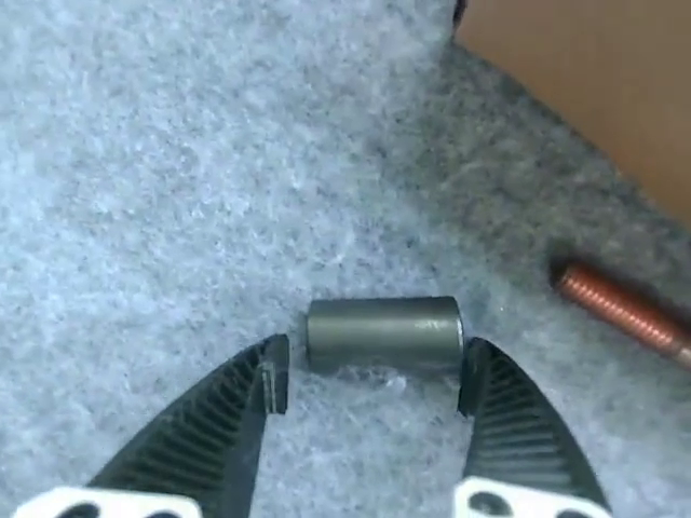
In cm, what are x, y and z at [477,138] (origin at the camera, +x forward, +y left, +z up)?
(11.5, -2.9, 2.8)

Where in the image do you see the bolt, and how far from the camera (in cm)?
(621, 313), 10.7 cm

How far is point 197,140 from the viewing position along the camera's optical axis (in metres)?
0.122

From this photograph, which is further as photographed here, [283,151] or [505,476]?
[283,151]

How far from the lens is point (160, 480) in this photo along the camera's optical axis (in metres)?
0.079

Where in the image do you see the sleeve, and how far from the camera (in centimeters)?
(383, 336), 11.1 centimeters

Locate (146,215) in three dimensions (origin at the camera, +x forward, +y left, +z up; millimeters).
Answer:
(125, 53, 11)

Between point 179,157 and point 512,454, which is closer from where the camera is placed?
point 512,454

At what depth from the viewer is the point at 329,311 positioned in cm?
11.5

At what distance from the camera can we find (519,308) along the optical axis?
116mm

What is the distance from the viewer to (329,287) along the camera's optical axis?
12.1 centimetres

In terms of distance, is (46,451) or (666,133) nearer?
(666,133)

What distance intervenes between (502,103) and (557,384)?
6.8 centimetres

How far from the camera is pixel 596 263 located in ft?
0.373

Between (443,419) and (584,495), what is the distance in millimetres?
46

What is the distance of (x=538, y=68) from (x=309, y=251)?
0.064 metres

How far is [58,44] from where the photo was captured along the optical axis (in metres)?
0.125

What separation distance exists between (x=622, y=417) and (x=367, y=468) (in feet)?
0.204

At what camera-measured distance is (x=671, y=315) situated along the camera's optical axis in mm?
108
